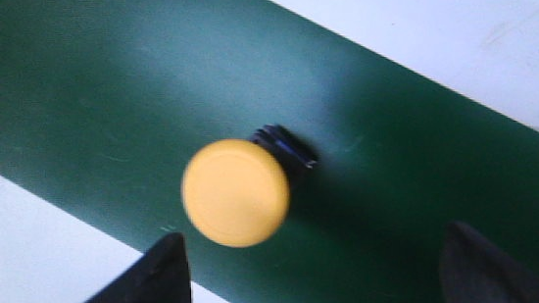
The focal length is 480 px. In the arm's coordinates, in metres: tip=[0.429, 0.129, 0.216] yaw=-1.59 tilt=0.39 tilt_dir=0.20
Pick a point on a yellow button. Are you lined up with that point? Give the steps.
Yellow button: at (233, 187)
Going straight down, the gripper lands at: (343, 203)
Offset right in the picture: about -0.033 m
Offset up in the picture: about 0.016 m
Picture right, in the arm's axes = (cos(yaw), sin(yaw)) = (cos(-1.59), sin(-1.59)) = (-0.019, -1.000)
Picture up, in the arm's axes = (-sin(yaw), cos(yaw)) = (1.000, -0.019)
Move = offset right * picture right + offset up * picture up = -0.033 * (-0.019, -1.000) + 0.016 * (1.000, -0.019) = (0.017, 0.033) m
Goal = tip + move = (0.429, 0.129) + (0.017, 0.033) = (0.446, 0.162) m
Length of the move = sqrt(0.017^2 + 0.033^2) = 0.037 m
Lined up (within 0.02 m)? 0.037 >= 0.02, so no
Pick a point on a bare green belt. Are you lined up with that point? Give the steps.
Bare green belt: at (140, 58)
Going straight down, the gripper lands at: (343, 203)
Offset right in the picture: about -0.100 m
Offset up in the picture: about 0.076 m
Picture right, in the arm's axes = (cos(yaw), sin(yaw)) = (cos(-1.59), sin(-1.59)) = (-0.019, -1.000)
Picture up, in the arm's axes = (-sin(yaw), cos(yaw)) = (1.000, -0.019)
Move = offset right * picture right + offset up * picture up = -0.100 * (-0.019, -1.000) + 0.076 * (1.000, -0.019) = (0.078, 0.099) m
Goal = tip + move = (0.429, 0.129) + (0.078, 0.099) = (0.507, 0.228) m
Length of the move = sqrt(0.078^2 + 0.099^2) = 0.126 m
Lined up (within 0.02 m)? 0.126 >= 0.02, so no
